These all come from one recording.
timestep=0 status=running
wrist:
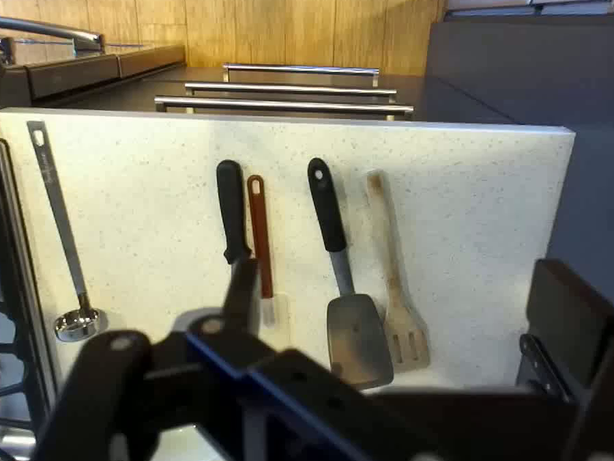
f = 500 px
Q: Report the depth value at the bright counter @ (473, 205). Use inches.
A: 24.3 inches
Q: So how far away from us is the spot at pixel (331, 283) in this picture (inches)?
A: 26.4 inches
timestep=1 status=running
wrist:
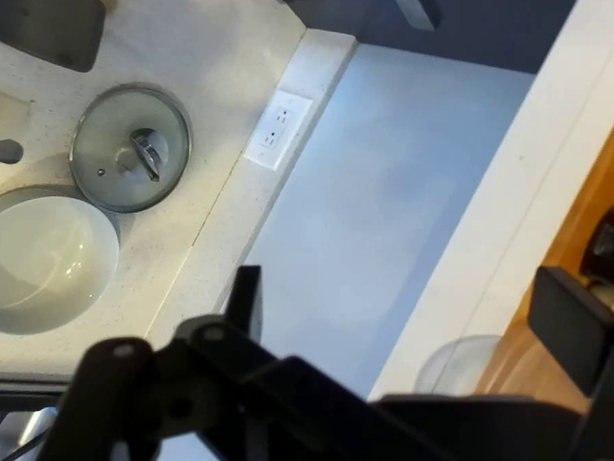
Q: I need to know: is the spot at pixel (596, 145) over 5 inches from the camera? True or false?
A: True
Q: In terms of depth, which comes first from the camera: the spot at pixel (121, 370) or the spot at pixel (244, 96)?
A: The spot at pixel (121, 370)
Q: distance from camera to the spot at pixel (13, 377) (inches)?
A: 27.2 inches
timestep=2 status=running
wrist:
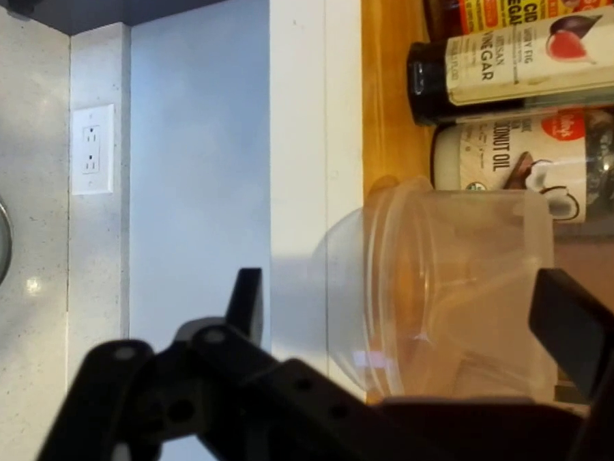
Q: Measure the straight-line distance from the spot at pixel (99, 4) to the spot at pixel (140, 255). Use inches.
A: 13.0 inches
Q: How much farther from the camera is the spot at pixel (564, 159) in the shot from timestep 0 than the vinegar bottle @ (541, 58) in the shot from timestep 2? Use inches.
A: 12.3 inches
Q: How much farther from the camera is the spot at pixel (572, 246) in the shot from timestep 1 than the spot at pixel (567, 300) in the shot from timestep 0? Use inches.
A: 6.4 inches
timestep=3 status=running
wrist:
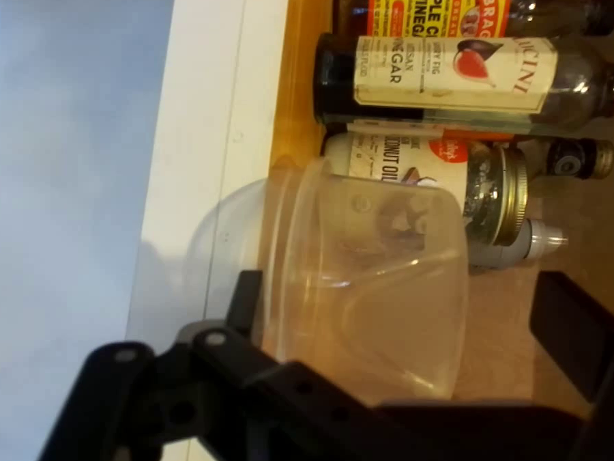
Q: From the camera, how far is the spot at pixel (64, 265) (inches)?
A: 20.8 inches
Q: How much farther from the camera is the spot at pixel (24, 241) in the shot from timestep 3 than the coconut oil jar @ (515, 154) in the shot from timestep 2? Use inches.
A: 8.0 inches
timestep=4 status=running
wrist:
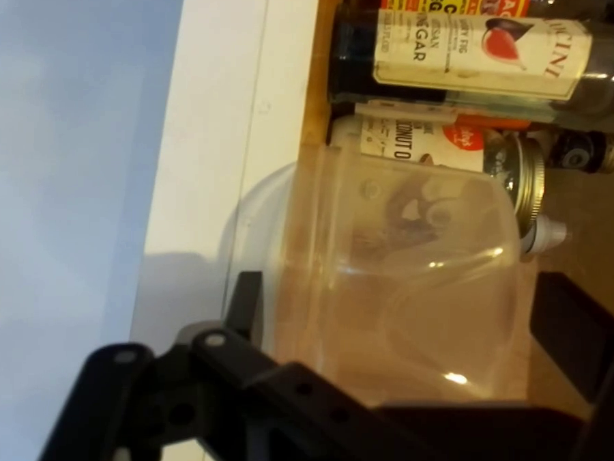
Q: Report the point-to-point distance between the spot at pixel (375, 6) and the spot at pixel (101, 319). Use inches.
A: 14.7 inches
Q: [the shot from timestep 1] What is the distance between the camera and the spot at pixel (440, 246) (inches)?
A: 24.3 inches
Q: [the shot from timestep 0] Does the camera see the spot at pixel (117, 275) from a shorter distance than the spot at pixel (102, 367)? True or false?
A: False
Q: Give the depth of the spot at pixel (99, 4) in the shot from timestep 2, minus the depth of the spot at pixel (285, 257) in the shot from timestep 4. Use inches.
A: 18.4 inches
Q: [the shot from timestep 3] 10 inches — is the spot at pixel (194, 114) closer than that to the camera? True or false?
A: True
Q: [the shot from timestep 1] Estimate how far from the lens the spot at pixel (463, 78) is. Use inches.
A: 26.2 inches
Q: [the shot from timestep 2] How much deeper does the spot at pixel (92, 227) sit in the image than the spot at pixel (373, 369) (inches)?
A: 19.1 inches
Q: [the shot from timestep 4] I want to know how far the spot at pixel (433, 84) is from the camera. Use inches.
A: 10.6 inches
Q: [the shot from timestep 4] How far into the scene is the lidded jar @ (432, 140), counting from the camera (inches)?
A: 12.4 inches
